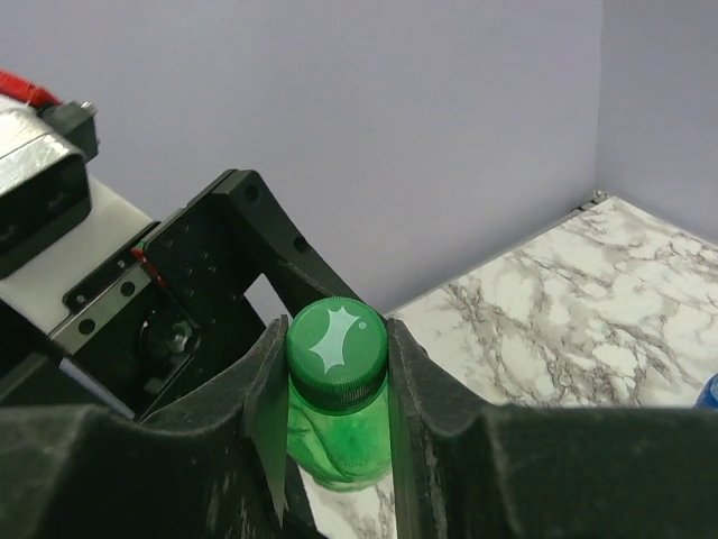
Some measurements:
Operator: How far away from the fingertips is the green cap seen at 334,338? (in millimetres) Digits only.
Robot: 25
